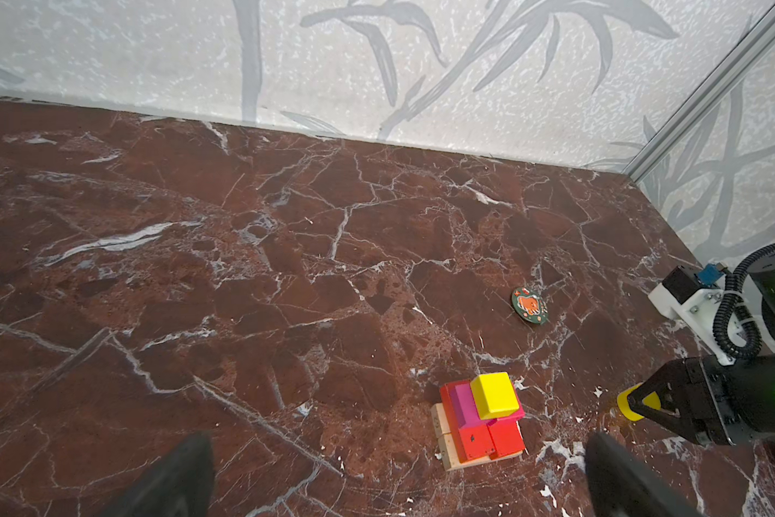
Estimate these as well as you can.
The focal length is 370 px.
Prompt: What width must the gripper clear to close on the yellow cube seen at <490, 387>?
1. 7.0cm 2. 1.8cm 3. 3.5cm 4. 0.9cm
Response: 3. 3.5cm

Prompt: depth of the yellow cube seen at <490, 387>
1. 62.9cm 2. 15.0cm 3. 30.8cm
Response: 3. 30.8cm

